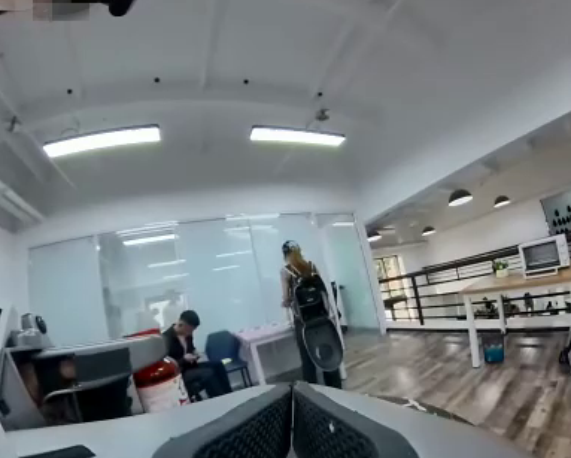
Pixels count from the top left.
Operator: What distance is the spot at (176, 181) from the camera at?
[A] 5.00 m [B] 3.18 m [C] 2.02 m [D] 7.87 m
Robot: [B]
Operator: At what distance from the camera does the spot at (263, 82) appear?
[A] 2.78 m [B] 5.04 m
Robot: [A]
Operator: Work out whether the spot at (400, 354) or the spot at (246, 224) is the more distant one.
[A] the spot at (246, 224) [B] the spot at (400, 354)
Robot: [A]
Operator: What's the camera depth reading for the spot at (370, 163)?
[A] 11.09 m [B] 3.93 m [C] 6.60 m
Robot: [B]
